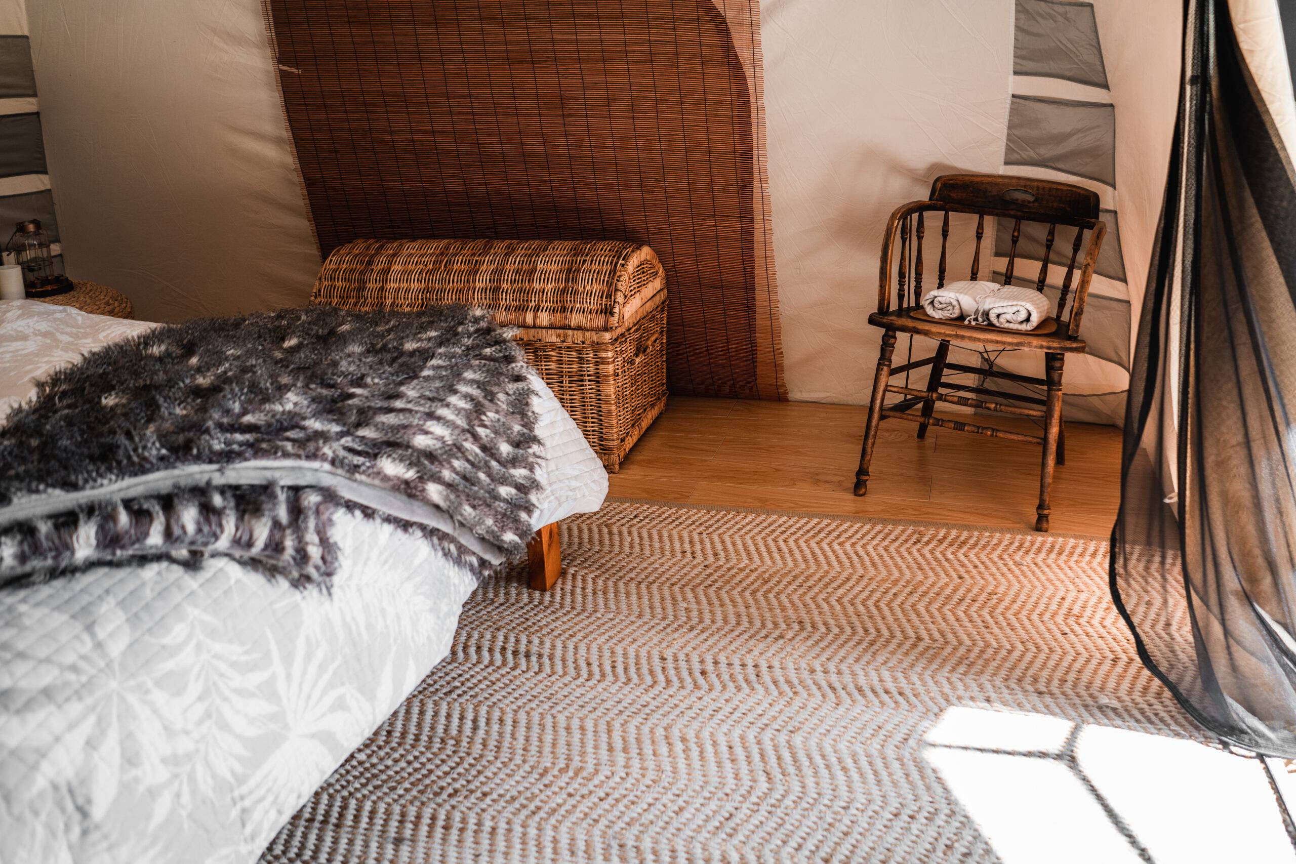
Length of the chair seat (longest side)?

roughly 0.46 metres

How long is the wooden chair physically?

roughly 0.78 metres

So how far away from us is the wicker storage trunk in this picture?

roughly 3.02 metres

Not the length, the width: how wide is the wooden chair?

roughly 0.47 metres

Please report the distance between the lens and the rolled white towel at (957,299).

roughly 2.83 metres

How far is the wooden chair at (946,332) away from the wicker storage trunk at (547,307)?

roughly 0.90 metres

